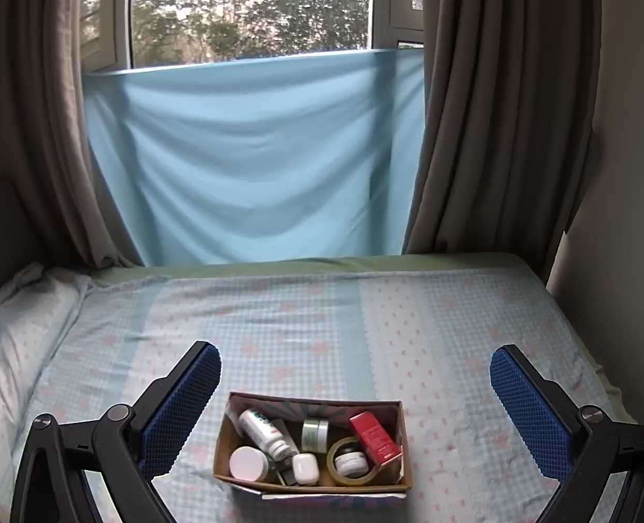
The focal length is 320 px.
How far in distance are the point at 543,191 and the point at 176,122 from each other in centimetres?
126.7

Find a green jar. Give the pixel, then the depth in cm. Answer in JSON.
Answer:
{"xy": [316, 433], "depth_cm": 51.5}

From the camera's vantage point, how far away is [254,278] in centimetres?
93.3

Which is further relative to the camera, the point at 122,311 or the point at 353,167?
the point at 353,167

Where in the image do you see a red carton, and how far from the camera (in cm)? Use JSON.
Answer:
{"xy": [375, 437], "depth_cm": 48.6}

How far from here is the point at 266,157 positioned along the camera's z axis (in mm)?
1044

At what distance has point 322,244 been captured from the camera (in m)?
1.242

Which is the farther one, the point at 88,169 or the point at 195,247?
the point at 195,247

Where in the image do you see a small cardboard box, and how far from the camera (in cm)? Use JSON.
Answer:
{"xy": [232, 449], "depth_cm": 50.3}

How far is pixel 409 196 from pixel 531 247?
1.630 feet

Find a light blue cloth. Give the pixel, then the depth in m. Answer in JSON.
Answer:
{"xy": [253, 159], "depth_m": 1.049}

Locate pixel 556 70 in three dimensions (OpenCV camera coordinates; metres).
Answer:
(0.684, -0.578, 0.638)

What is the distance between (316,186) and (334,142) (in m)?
0.170

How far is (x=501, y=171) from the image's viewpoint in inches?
34.01

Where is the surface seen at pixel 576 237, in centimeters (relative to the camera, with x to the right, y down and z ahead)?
(86.7, -7.9, 84.4)

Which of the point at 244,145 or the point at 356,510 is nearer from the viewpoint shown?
the point at 356,510

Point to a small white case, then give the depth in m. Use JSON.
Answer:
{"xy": [306, 468], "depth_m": 0.482}

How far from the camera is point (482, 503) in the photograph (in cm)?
40.9

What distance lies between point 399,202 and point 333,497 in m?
0.989

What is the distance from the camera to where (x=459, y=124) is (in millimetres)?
774

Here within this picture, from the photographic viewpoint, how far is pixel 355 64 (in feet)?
2.850

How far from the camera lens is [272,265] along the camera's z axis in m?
0.994

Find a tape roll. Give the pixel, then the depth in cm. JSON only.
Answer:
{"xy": [352, 477], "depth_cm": 46.9}
